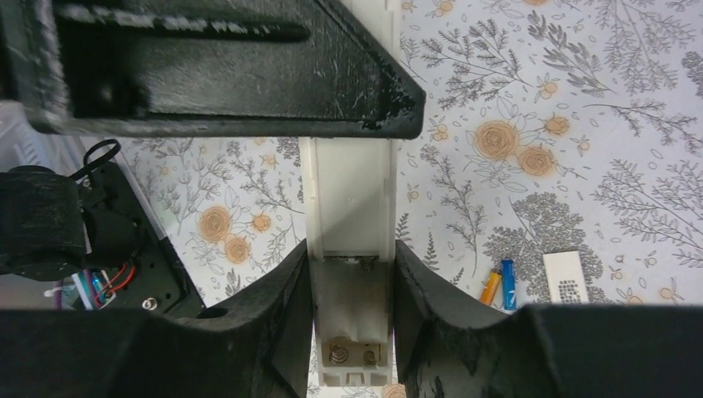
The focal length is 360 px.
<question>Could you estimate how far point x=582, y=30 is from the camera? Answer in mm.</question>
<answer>342 mm.</answer>
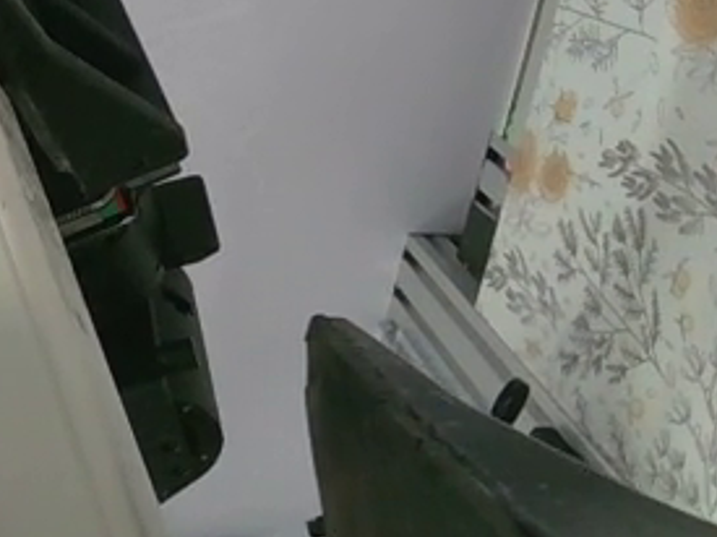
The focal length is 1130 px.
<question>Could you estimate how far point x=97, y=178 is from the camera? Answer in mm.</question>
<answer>206 mm.</answer>
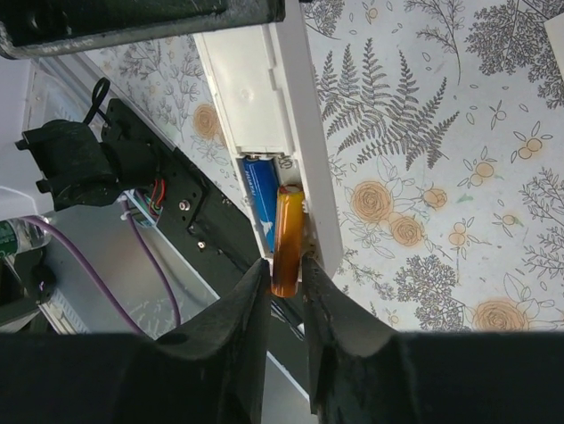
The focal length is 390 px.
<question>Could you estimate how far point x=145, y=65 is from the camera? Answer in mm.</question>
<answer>484 mm.</answer>
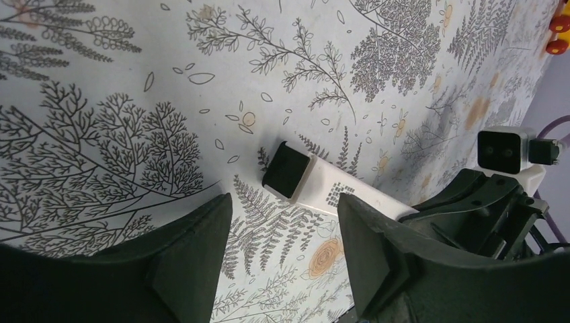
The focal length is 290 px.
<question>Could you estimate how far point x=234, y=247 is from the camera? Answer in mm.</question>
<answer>171 mm.</answer>
